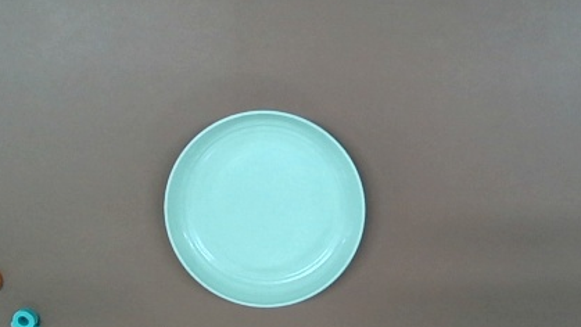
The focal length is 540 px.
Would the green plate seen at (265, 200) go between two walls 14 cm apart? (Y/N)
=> N.
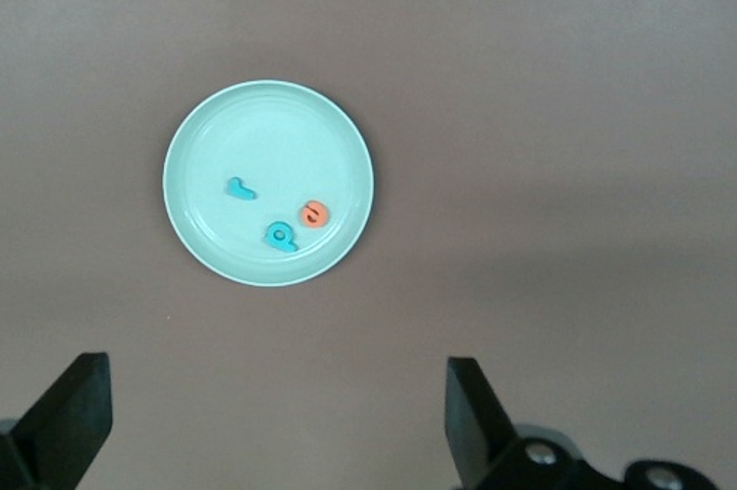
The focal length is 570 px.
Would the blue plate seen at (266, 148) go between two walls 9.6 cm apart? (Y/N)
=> N.
